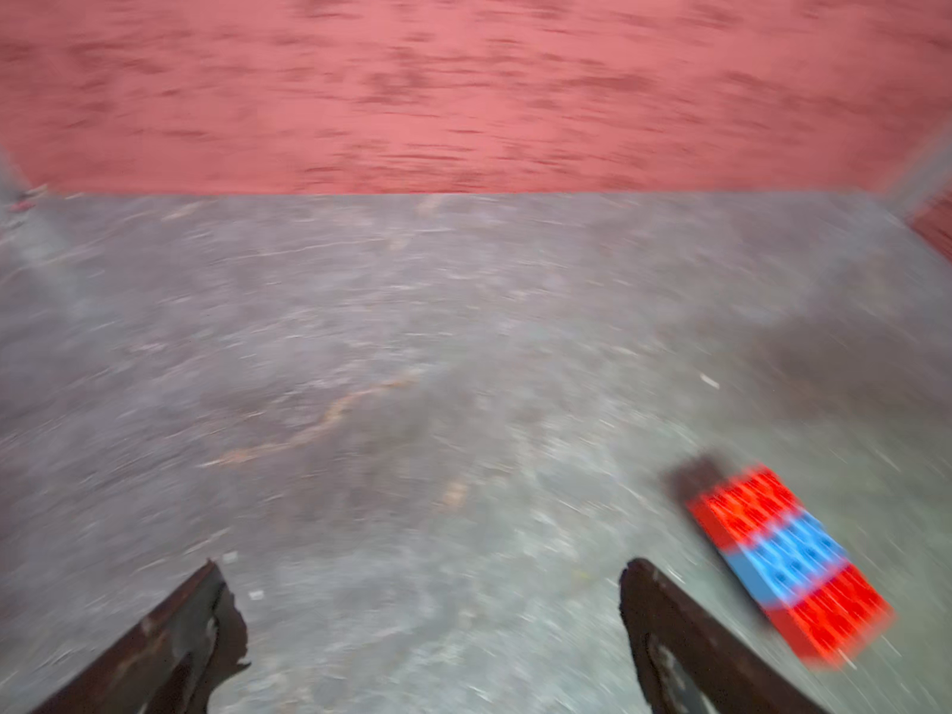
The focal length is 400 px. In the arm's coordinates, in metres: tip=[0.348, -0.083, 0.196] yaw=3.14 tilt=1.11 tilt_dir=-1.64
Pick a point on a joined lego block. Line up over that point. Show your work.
Joined lego block: pixel (842, 616)
Where the gripper would land: (388, 636)
Gap right in the image ≈ 0.273 m
Gap up in the image ≈ 0.007 m
Image right, in the arm's axes = (cos(yaw), sin(yaw)) = (cos(3.14), sin(3.14)) = (-1.000, 0.002)
Image up, in the arm's axes = (-sin(yaw), cos(yaw)) = (-0.002, -1.000)
Move = gap right × image right + gap up × image up = 0.273 × (-1.000, 0.002) + 0.007 × (-0.002, -1.000) = (-0.273, -0.006) m
New position = tip + move = (0.348, -0.083) + (-0.273, -0.006) = (0.075, -0.089) m
Distance to move = √((-0.273)² + (-0.006)²) = 0.273 m
Lined up before the move (within 0.02 m)? 0.273 ≥ 0.02, so no
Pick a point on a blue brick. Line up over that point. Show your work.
Blue brick: pixel (795, 556)
Where the gripper would land: (388, 636)
Gap right in the image ≈ 0.261 m
Gap up in the image ≈ 0.038 m
Image right, in the arm's axes = (cos(yaw), sin(yaw)) = (cos(3.14), sin(3.14)) = (-1.000, 0.002)
Image up, in the arm's axes = (-sin(yaw), cos(yaw)) = (-0.002, -1.000)
Move = gap right × image right + gap up × image up = 0.261 × (-1.000, 0.002) + 0.038 × (-0.002, -1.000) = (-0.261, -0.037) m
New position = tip + move = (0.348, -0.083) + (-0.261, -0.037) = (0.087, -0.120) m
Distance to move = √((-0.261)² + (-0.037)²) = 0.264 m
Lined up before the move (within 0.02 m)? 0.264 ≥ 0.02, so no
